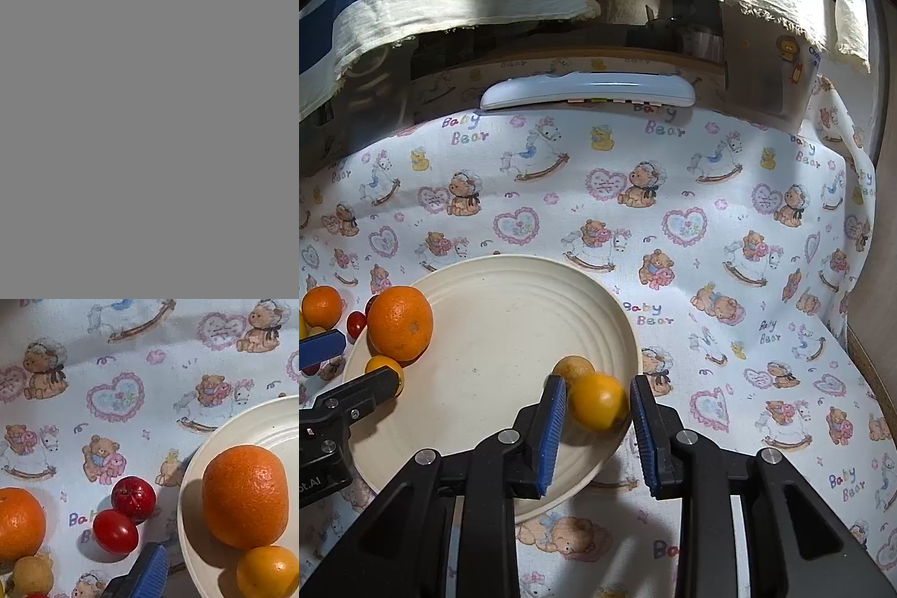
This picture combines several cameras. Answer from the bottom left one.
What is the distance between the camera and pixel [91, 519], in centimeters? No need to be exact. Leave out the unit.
19

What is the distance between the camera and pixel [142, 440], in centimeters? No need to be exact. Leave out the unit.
20

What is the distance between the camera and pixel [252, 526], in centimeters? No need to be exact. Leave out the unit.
12

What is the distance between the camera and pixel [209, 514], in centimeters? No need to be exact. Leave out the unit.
13

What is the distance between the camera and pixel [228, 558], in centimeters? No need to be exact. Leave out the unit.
13

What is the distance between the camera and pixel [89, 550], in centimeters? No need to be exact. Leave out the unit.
17

